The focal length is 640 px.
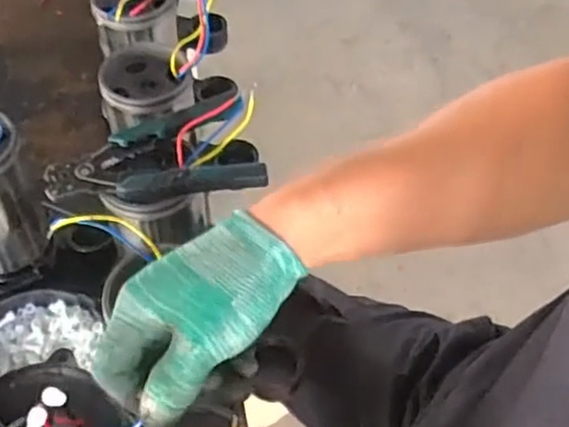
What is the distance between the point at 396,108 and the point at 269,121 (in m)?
0.43

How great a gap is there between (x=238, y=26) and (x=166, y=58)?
1377 mm

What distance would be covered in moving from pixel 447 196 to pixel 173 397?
0.657 ft

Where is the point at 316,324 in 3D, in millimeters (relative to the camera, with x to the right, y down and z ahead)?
(32, 114, 655)

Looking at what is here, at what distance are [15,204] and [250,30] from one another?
59.10 inches

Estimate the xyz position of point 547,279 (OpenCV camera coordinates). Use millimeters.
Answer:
(337, 85, 835)

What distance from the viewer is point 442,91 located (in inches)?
83.63

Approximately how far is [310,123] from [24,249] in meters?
1.36

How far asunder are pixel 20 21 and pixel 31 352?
565 millimetres

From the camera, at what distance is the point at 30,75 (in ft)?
2.93

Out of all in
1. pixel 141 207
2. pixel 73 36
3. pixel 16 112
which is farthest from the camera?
pixel 73 36

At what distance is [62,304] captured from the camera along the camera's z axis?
0.62m

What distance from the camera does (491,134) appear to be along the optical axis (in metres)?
0.39

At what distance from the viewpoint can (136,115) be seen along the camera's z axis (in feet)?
2.00

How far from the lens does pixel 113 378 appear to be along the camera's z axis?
36.2 centimetres

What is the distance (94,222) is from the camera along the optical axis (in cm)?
49.1

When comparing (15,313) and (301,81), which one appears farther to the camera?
(301,81)

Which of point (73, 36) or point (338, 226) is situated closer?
point (338, 226)

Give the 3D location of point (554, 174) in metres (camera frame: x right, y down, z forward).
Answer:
(0.164, -0.024, 0.396)

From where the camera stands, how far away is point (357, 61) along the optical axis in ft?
7.06

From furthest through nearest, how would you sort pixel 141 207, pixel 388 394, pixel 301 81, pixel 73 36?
pixel 301 81, pixel 73 36, pixel 388 394, pixel 141 207

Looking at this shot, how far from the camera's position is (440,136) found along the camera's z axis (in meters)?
0.39

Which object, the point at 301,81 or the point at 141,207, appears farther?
the point at 301,81
